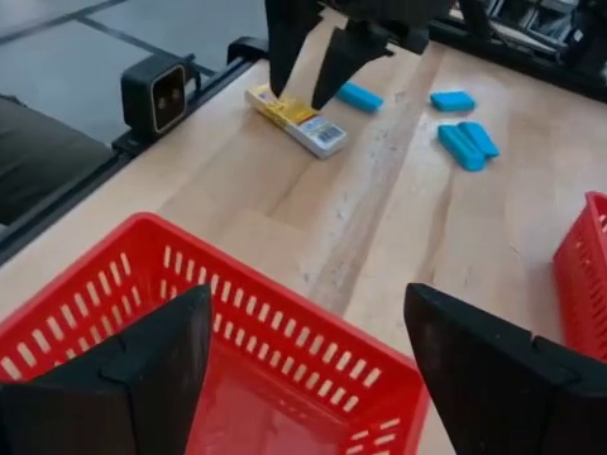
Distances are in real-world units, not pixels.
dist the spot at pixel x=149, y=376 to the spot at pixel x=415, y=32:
350 mm
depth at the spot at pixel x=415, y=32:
339 mm
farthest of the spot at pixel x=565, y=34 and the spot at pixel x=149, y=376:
the spot at pixel x=565, y=34
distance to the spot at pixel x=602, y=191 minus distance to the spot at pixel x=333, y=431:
223 mm
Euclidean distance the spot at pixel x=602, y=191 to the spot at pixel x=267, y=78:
350 mm
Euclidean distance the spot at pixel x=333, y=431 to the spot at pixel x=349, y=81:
369 mm
